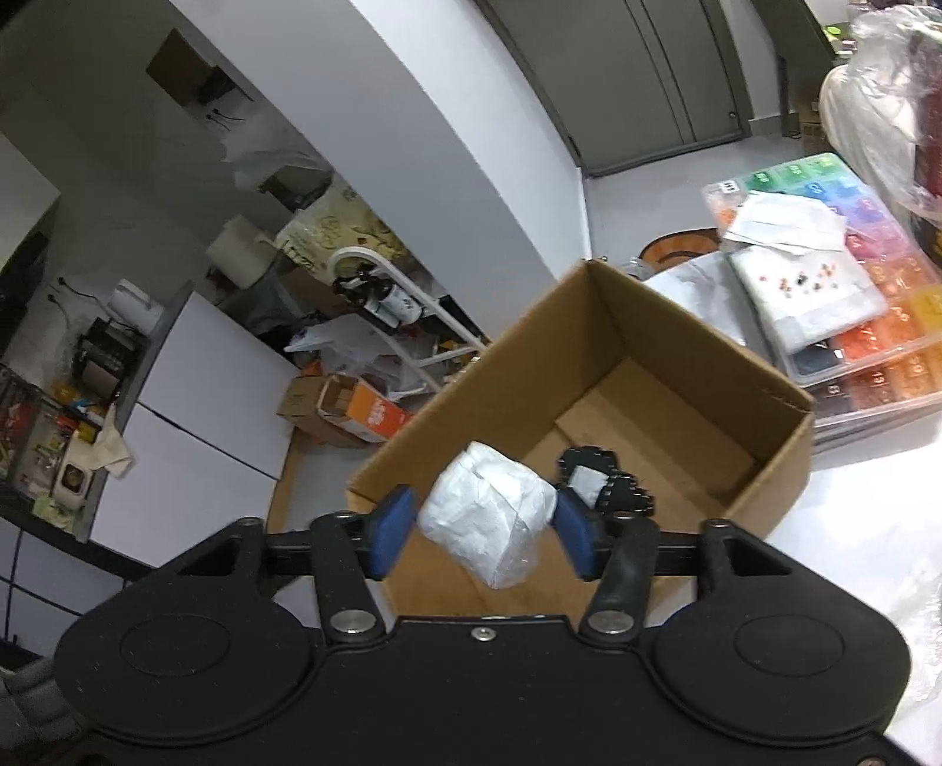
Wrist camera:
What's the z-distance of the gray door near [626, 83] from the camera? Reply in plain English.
From the viewpoint of this photo, the gray door near [626, 83] is 127.9 cm away.

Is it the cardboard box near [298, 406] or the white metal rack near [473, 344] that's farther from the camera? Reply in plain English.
Of the cardboard box near [298, 406] and the white metal rack near [473, 344], the one farther from the camera is the cardboard box.

